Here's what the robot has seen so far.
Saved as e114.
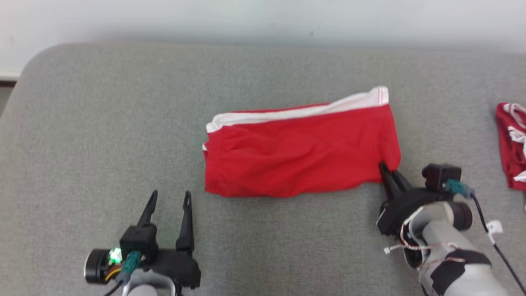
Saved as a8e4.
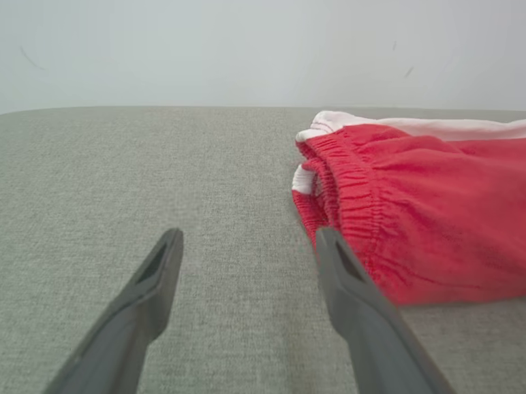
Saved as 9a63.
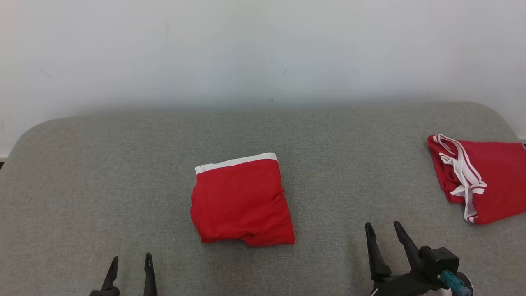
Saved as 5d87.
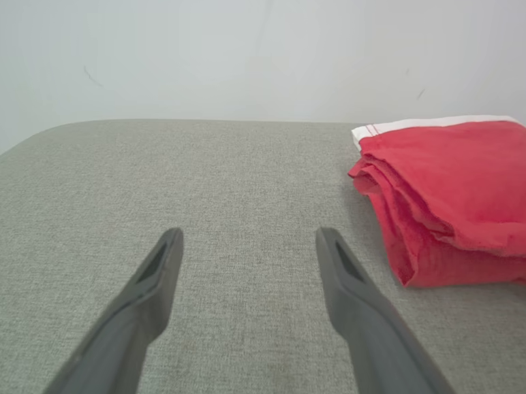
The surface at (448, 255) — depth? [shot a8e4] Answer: 0.150 meters
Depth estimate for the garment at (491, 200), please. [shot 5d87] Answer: 0.198 meters
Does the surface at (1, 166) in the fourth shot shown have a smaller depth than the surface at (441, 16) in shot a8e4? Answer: yep
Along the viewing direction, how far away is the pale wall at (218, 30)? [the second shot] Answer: 0.499 meters
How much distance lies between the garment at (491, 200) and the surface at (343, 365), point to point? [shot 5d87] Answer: 0.131 meters
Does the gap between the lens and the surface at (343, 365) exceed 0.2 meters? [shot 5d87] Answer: nope
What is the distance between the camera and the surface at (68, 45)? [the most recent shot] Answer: 0.574 meters
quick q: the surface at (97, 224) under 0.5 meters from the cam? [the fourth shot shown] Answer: yep
